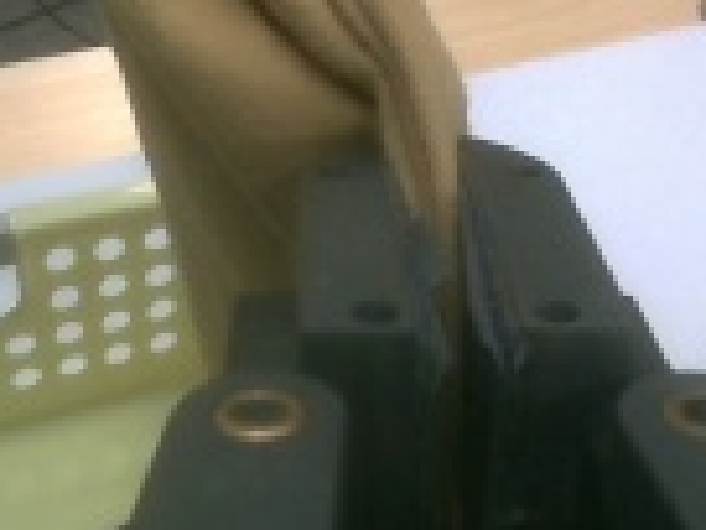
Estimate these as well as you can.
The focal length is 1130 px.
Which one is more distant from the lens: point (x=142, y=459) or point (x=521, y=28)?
Point (x=521, y=28)
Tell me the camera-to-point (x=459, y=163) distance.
107 mm
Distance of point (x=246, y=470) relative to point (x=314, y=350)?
14 mm
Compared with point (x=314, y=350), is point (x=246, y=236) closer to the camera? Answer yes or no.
No
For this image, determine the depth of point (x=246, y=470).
67 mm
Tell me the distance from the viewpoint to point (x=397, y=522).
82 mm
